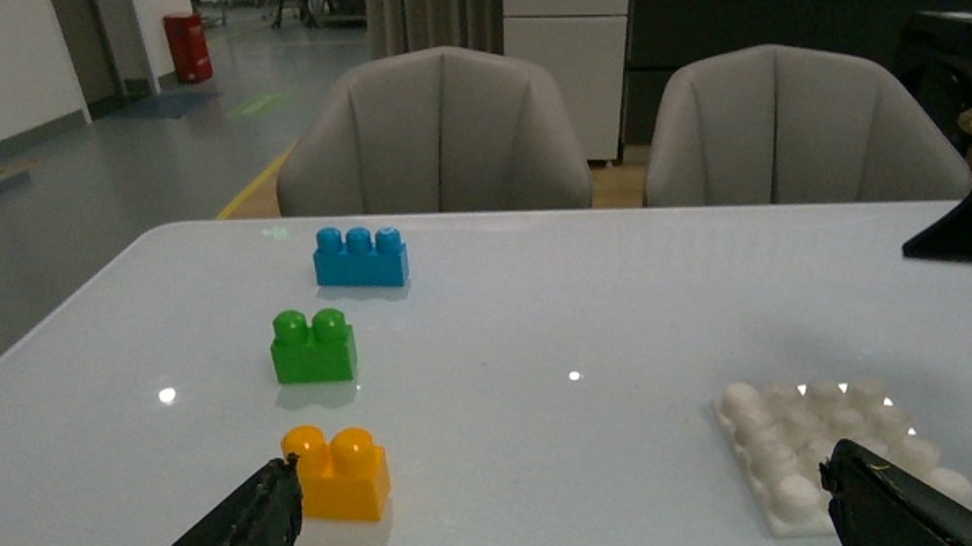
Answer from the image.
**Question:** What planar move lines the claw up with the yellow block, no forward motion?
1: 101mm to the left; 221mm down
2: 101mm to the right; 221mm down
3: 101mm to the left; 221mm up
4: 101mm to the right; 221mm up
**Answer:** 1

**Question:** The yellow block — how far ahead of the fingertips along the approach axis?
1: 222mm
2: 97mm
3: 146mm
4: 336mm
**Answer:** 1

